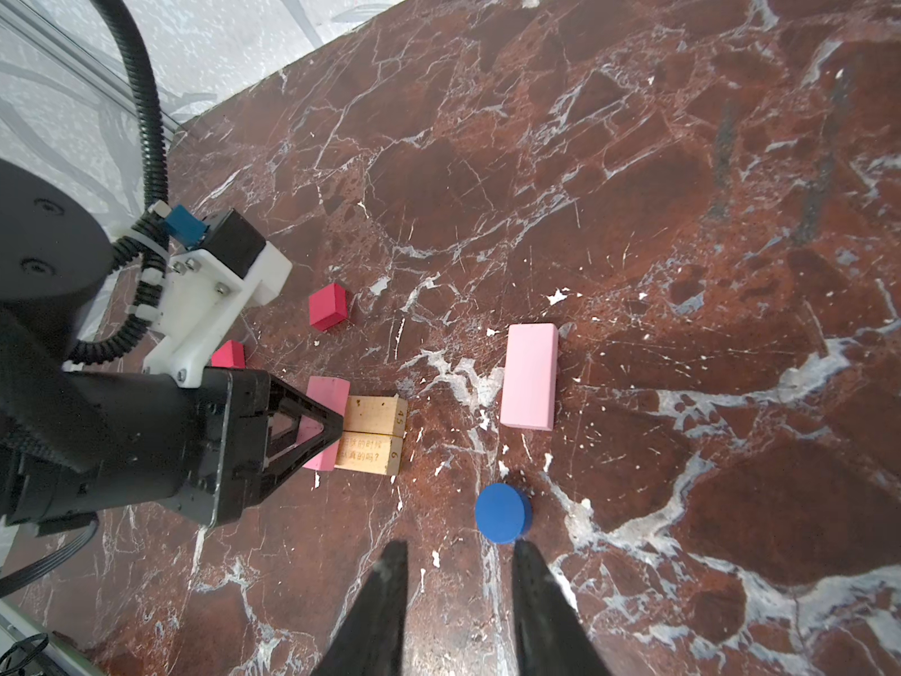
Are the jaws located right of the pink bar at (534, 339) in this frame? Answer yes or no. No
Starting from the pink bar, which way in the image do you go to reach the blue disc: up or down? Down
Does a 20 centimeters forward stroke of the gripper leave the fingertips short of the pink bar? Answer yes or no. No
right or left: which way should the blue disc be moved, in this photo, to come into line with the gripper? Left
